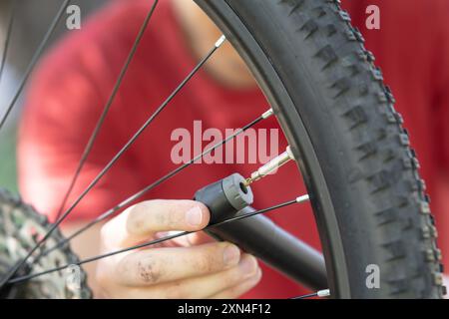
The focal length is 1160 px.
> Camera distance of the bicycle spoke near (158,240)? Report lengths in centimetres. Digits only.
79.6
